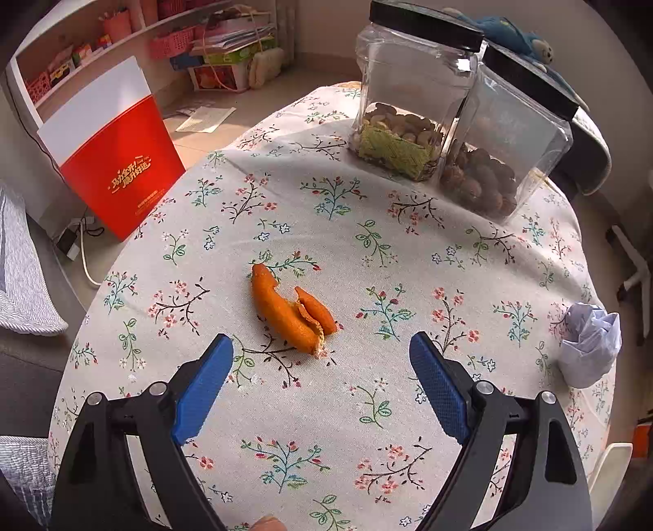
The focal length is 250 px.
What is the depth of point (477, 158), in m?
0.18
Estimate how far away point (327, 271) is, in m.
0.19
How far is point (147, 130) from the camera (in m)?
0.38
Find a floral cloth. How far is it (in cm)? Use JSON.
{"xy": [338, 441], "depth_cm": 13.6}
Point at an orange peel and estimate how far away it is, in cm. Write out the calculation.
Position in the image: (293, 320)
Edge pixels: (252, 287), (324, 335)
Size in the image = √((324 − 252)² + (335 − 287)²) = 87 px
True size ≈ 5.8 cm
Depth = focal length × true size / size in the image = 250 × 5.8 / 87 = 16.7 cm
